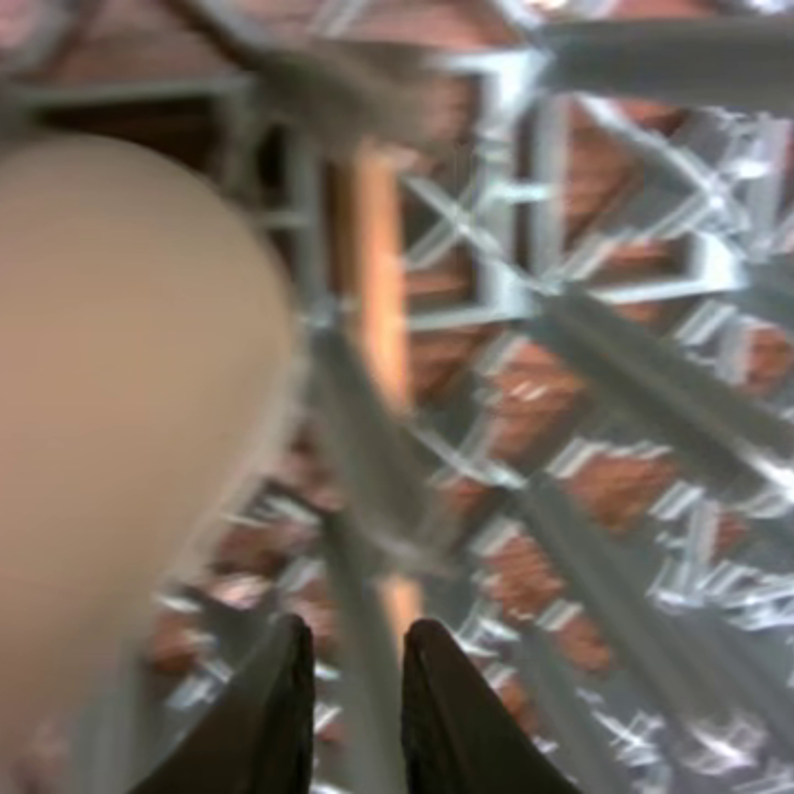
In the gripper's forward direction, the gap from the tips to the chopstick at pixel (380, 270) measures 65 millimeters.
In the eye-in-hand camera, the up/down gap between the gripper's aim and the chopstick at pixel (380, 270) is 35 millimeters up.
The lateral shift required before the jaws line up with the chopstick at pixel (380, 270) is 5 millimeters to the right.
